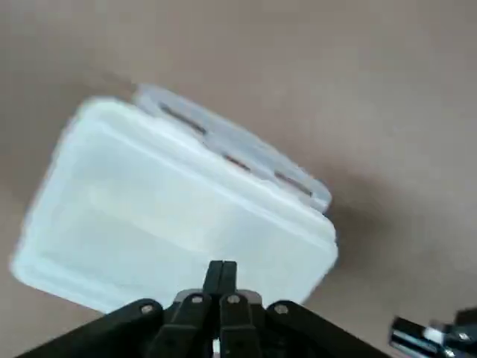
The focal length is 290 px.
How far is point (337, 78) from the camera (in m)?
0.317
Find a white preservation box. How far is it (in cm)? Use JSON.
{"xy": [158, 189], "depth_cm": 20.0}
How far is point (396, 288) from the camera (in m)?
0.423
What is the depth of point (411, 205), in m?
0.381
